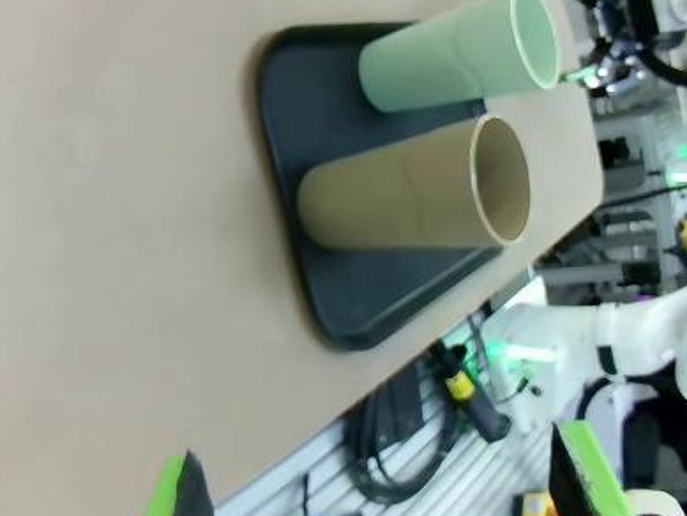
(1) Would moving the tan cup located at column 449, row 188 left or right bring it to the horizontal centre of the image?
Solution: left
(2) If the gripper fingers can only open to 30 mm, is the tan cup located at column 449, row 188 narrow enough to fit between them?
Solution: No.
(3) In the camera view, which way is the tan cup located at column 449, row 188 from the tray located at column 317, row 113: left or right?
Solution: right
